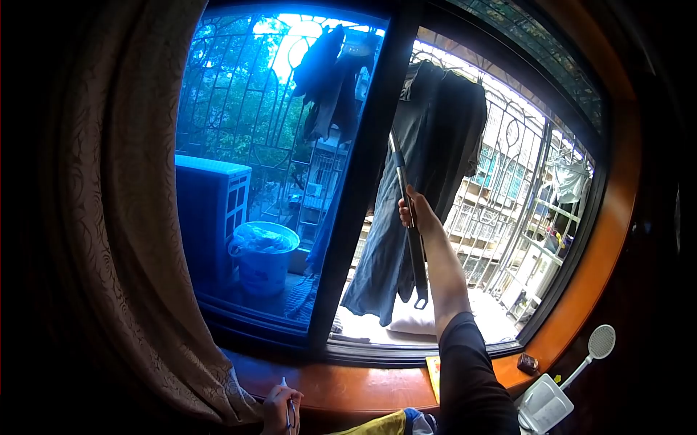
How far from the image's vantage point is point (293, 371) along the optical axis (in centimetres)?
60.3

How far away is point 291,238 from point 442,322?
75.2 cm

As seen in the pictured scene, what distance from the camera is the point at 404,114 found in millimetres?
692

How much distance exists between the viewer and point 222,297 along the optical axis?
82.4 cm

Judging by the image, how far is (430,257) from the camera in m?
0.446

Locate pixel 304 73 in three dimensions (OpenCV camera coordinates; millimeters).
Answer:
(-174, -541, 661)

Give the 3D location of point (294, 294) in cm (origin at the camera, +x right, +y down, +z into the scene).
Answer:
(-26.0, 31.8, 94.7)

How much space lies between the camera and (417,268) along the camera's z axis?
0.522 m

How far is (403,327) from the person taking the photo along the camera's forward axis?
862 millimetres

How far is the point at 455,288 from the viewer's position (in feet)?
1.138

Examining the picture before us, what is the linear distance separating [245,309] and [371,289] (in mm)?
454

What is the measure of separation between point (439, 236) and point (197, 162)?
96.6 cm

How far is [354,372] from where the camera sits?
652 millimetres

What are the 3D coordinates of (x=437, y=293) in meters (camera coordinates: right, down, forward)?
(0.155, 0.127, 0.377)

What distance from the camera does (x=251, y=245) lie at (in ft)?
2.514

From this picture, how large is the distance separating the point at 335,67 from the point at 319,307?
71.8 centimetres
